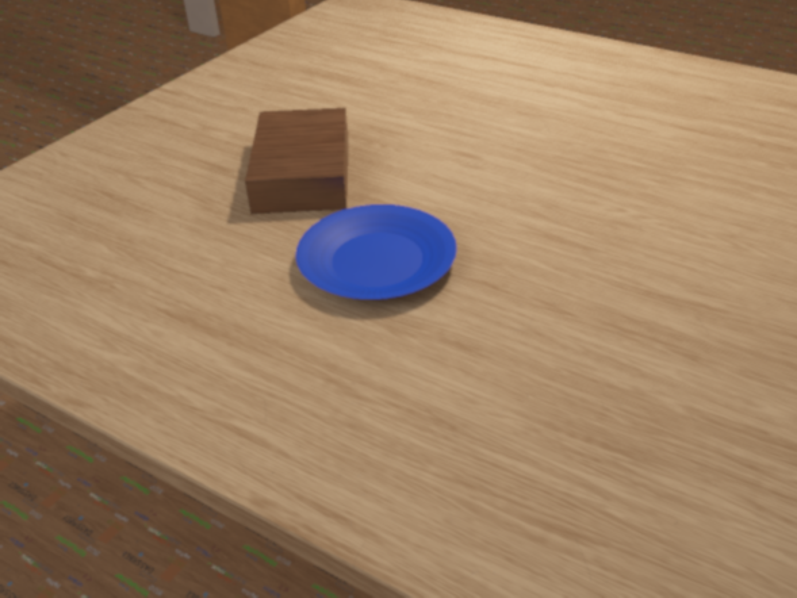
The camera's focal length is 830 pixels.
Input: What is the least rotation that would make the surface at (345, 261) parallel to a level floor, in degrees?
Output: 0
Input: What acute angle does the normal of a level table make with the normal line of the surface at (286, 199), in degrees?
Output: 90
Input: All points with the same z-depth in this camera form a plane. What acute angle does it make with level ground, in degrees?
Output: 51
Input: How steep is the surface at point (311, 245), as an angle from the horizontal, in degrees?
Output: 22
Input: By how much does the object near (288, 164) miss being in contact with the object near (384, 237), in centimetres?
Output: 2.7
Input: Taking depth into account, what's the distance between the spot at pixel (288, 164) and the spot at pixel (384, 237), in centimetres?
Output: 16.8
